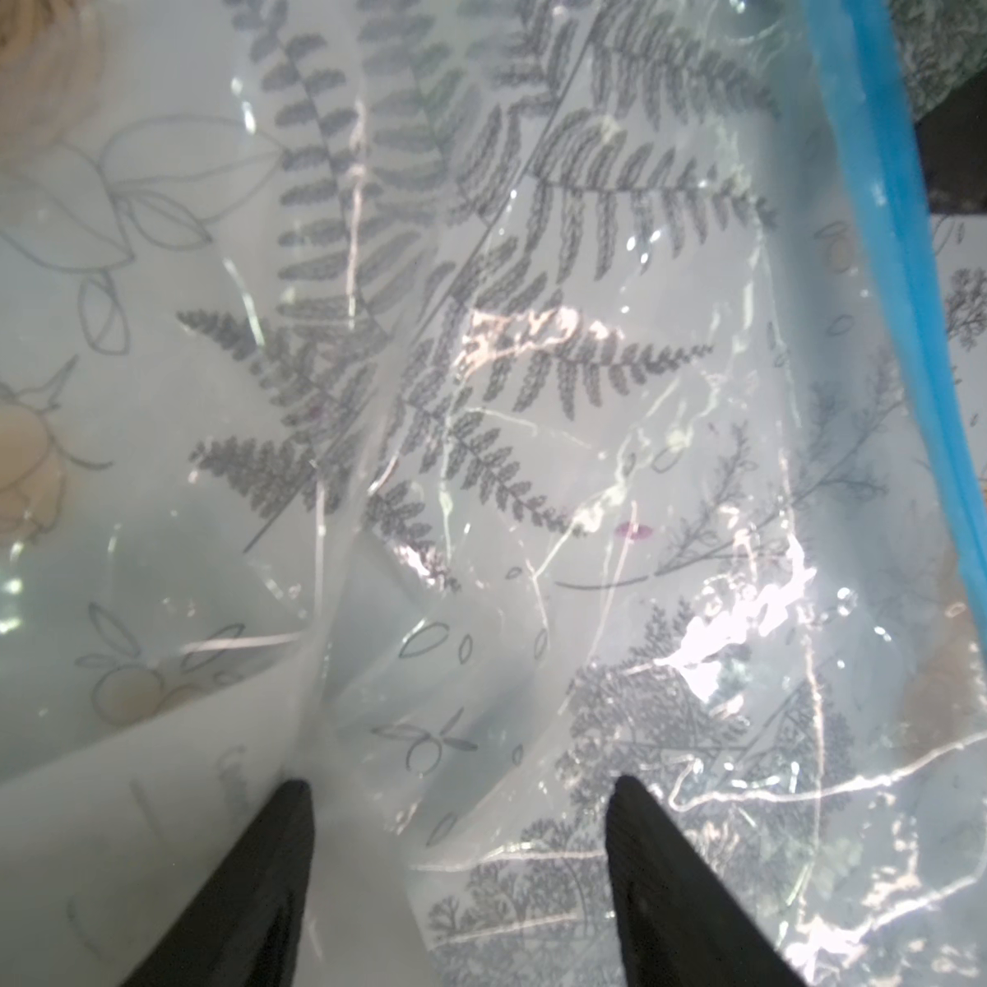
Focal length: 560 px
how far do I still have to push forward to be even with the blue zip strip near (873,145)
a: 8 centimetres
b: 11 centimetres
a
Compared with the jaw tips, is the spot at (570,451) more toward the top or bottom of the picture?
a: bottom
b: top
b
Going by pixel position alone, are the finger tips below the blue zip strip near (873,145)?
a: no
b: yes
b
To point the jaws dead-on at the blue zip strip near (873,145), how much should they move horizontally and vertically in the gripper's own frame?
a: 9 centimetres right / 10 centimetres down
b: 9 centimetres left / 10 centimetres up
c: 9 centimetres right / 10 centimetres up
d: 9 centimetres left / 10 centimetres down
c
